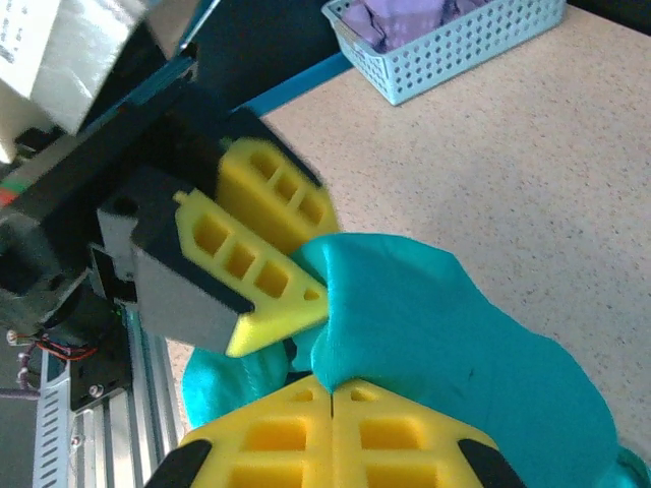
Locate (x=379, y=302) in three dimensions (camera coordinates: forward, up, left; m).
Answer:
(0.113, -0.015, -0.015)

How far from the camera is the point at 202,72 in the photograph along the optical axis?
2.092 feet

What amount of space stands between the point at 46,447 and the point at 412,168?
0.514m

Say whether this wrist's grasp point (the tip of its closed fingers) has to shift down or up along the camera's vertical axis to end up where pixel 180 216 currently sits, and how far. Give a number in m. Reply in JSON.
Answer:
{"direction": "up", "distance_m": 0.043}

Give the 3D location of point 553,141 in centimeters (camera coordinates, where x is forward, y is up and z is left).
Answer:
(45.0, 12.1, -25.9)

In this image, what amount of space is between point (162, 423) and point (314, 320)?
35.2cm

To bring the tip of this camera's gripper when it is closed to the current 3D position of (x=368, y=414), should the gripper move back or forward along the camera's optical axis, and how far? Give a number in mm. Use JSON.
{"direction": "back", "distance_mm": 22}

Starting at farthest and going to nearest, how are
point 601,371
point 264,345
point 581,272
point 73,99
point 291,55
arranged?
point 291,55 → point 581,272 → point 601,371 → point 264,345 → point 73,99

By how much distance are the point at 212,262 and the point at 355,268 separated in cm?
4.0

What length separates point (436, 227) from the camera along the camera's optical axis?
17.03 inches

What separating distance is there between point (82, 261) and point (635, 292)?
407mm

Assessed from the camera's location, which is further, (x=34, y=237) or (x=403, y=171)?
(x=403, y=171)

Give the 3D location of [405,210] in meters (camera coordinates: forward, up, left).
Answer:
(0.457, 0.043, -0.090)

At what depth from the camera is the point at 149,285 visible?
111 mm

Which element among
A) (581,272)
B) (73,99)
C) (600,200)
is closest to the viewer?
(73,99)

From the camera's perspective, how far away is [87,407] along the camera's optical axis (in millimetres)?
427

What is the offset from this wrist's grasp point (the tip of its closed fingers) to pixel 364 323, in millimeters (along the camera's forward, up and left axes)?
(9, 15, -8)

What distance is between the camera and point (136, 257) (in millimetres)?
103

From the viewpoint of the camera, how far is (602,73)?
1.595ft

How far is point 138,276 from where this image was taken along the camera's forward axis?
10.9 centimetres

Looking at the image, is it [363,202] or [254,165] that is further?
[363,202]

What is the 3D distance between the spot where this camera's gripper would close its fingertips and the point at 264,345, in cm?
3.6

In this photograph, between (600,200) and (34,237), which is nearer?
(34,237)

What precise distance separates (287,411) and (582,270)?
14.87 inches

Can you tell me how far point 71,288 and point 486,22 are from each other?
0.565 meters

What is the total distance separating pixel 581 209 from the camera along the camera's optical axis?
396mm

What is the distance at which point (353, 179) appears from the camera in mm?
507
